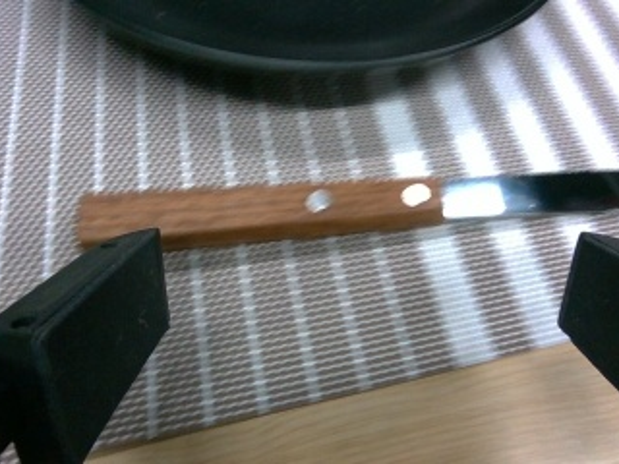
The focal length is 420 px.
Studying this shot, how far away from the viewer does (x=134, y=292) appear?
0.08 meters

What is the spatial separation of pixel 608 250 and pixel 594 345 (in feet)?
0.06

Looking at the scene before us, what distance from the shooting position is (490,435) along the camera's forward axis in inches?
3.99

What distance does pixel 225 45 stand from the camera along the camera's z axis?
4.98 inches

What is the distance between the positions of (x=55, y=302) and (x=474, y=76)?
0.15 m

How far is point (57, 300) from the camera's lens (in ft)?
0.20

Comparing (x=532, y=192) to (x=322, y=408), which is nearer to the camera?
(x=322, y=408)

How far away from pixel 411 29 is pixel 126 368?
0.14 m

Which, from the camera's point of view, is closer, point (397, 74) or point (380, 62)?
point (380, 62)

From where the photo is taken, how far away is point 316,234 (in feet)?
0.38

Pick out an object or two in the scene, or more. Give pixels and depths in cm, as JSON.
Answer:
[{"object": "knife", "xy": [380, 198], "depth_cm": 11.5}, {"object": "black plate", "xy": [302, 29], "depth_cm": 14.7}, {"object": "striped placemat", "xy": [322, 310], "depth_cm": 11.3}]

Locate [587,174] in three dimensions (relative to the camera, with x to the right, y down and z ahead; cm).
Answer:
(8.9, -1.8, 13.1)

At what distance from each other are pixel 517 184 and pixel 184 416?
0.377ft

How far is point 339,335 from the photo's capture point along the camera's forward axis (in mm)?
110

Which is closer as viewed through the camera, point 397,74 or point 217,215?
point 217,215

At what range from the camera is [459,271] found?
119mm

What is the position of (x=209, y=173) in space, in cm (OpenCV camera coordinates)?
(-3.0, -1.8, 13.0)

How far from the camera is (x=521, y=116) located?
0.469 ft
